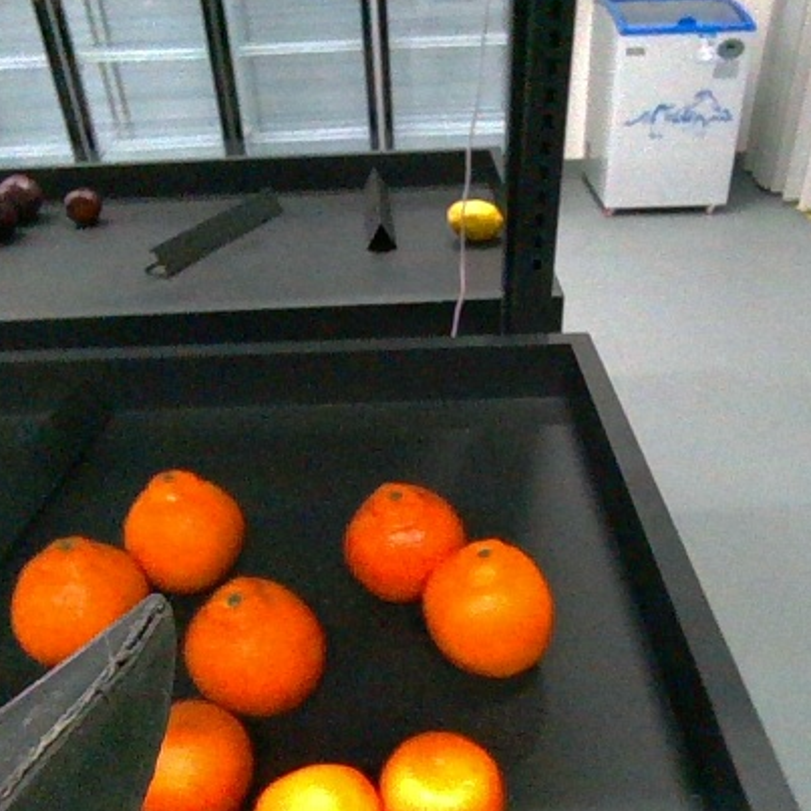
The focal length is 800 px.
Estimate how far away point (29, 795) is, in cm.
7.0
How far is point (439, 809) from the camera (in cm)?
44.1
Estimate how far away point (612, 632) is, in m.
0.627
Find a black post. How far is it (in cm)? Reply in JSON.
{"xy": [542, 139], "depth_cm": 82.0}
